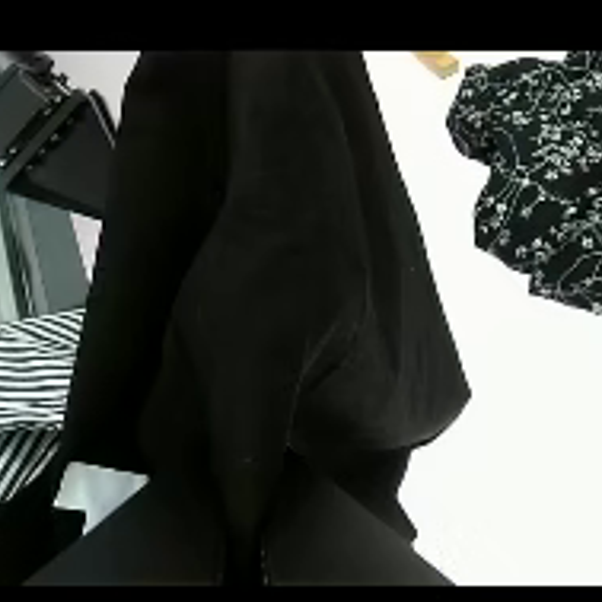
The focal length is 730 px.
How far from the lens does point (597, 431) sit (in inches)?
19.86

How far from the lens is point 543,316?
1.871 feet

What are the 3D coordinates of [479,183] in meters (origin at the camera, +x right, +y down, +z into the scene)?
(0.156, -0.103, 0.672)

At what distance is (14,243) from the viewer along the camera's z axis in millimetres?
717

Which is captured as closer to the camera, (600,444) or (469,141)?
(600,444)

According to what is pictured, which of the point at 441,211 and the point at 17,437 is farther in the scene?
the point at 441,211

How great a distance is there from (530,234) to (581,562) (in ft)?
0.812

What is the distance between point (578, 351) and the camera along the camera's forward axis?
54.6 cm

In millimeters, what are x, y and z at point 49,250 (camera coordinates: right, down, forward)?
(-246, -50, 702)

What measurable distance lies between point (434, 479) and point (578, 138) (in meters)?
0.305

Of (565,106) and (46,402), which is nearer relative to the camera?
(46,402)

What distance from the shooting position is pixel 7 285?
2.222 ft

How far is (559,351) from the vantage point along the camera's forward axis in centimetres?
54.8

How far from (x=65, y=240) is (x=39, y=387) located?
273 millimetres

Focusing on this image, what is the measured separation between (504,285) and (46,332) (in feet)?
1.160

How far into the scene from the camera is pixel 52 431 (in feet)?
1.507

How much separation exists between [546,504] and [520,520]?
0.80 inches

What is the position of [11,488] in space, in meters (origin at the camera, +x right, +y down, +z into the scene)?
(-0.186, 0.121, 0.450)

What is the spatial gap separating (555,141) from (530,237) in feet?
0.293

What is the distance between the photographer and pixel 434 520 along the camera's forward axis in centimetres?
47.5

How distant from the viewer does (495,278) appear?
0.600 m
